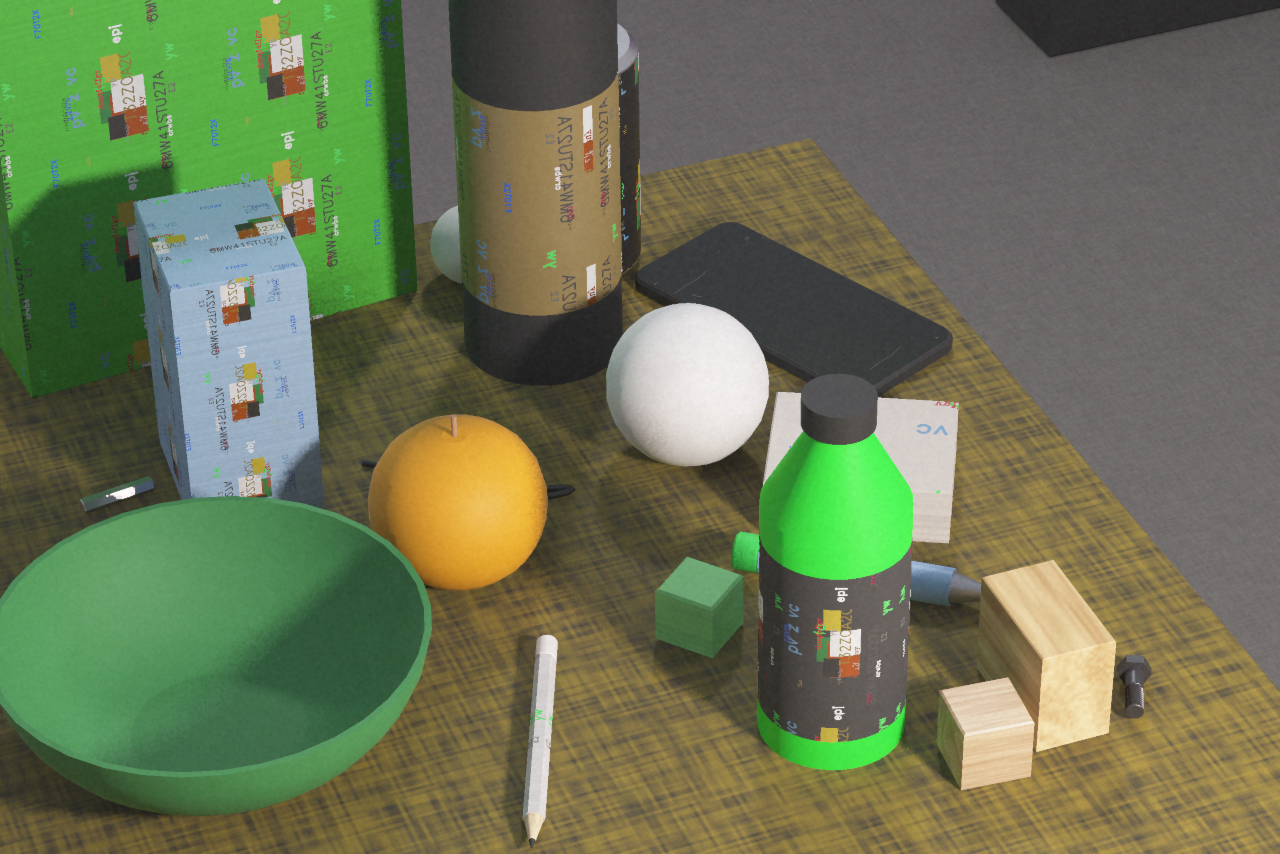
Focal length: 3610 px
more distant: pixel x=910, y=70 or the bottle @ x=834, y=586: Pixel x=910, y=70.
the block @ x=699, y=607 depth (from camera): 1.52 m.
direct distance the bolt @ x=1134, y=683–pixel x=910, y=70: 1.80 m.
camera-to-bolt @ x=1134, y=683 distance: 1.50 m.
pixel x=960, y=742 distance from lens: 1.45 m.
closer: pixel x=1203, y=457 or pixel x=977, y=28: Pixel x=1203, y=457.
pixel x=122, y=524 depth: 1.53 m.
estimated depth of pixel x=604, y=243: 1.67 m.
